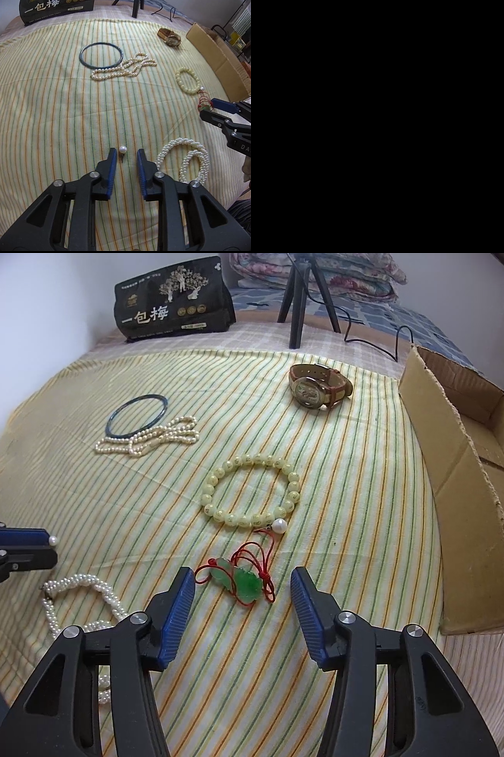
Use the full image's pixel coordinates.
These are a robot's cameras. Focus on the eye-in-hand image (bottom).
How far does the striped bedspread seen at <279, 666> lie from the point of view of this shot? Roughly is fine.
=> about 10 cm
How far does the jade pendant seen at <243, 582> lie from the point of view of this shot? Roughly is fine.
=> about 12 cm
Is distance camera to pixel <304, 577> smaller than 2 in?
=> no
